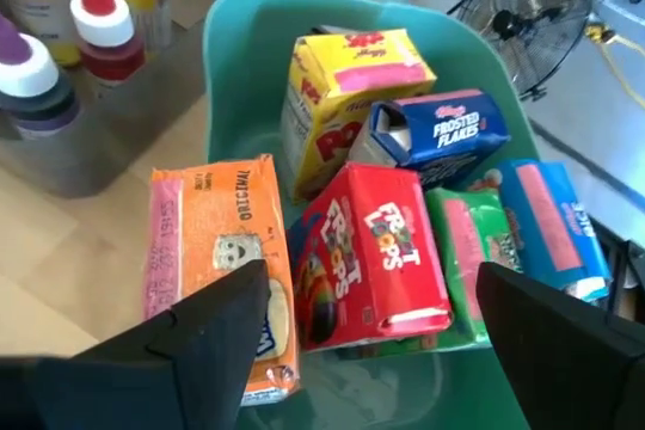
is the orange box near (x=214, y=265) on the right of the claw?
nope
To put the yellow box near (x=348, y=83) where the orange box near (x=214, y=265) is, should it go right or left in the photo?
left
Hey, if I want the gripper to keep clear of the yellow box near (x=348, y=83), should it head down or up in the picture?
down
In the camera image, is the orange box near (x=214, y=265) up or down from the yellow box near (x=348, y=83)?
down
